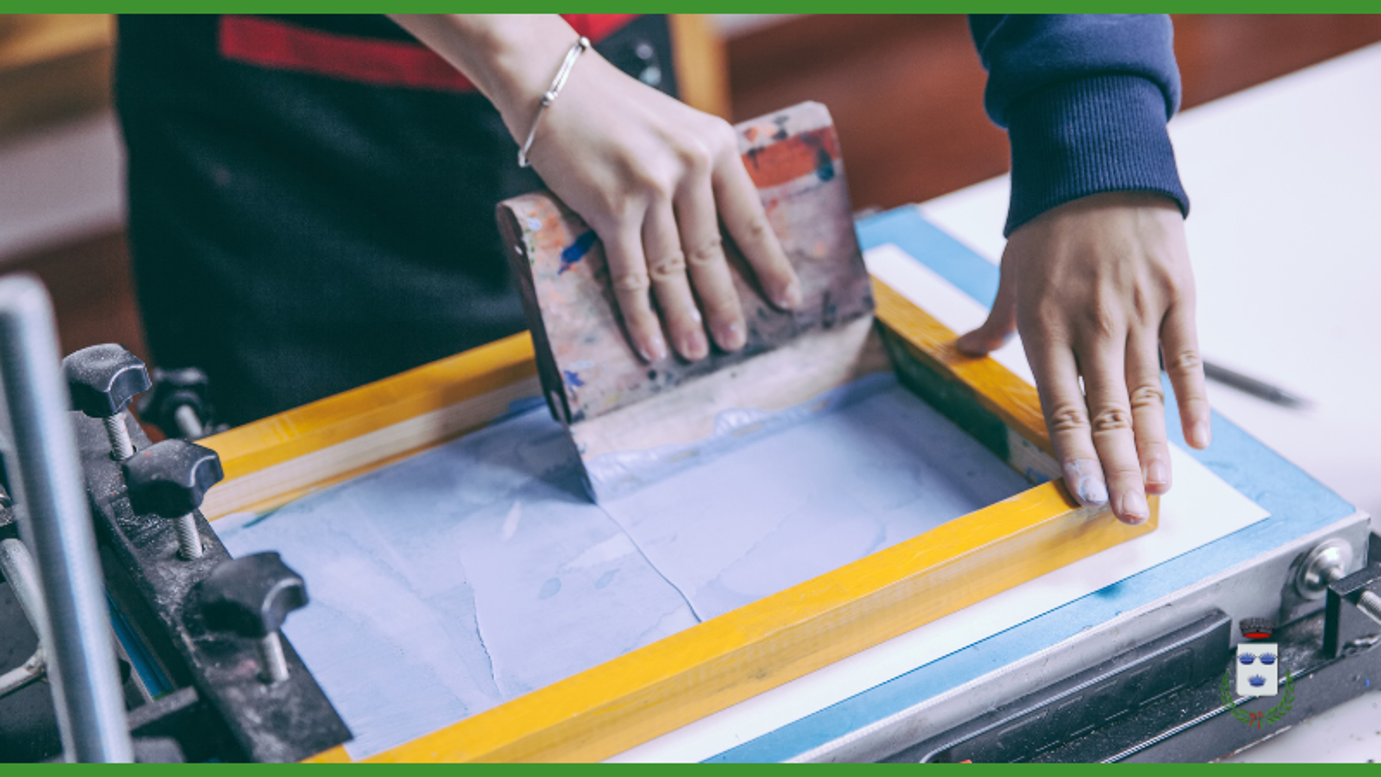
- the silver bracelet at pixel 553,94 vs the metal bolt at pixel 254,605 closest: metal bolt
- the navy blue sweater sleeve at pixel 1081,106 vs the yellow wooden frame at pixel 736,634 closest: yellow wooden frame
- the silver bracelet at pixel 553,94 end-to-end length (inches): 2.8
